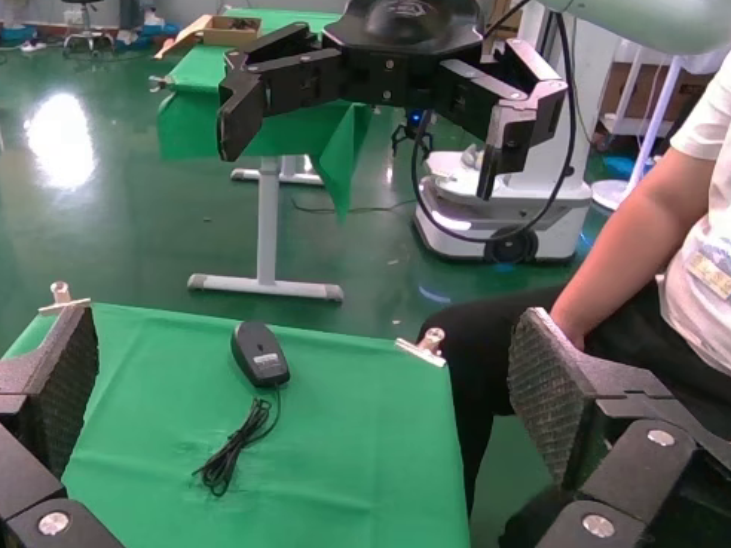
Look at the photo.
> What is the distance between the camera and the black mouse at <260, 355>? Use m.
0.85 m
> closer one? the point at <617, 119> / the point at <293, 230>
The point at <293, 230>
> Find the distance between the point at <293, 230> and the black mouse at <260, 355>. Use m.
2.13 m
